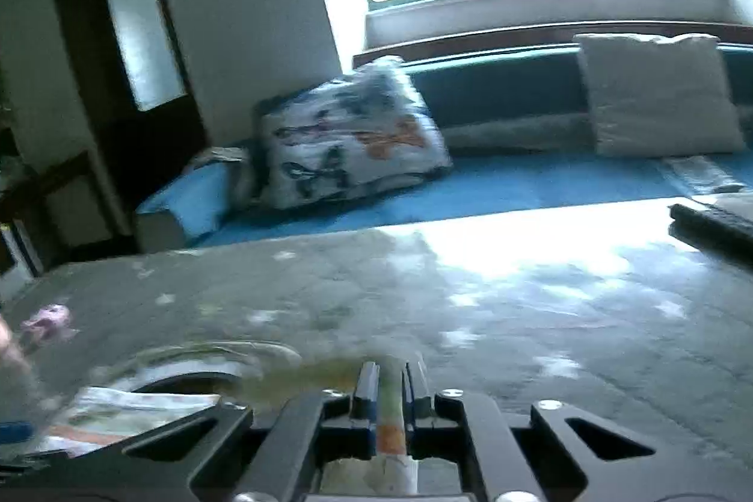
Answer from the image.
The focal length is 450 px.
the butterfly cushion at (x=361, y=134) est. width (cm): 61.0
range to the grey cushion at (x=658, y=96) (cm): 128.8
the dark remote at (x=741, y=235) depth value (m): 0.290
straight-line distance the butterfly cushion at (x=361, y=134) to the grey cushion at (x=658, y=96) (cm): 107.7
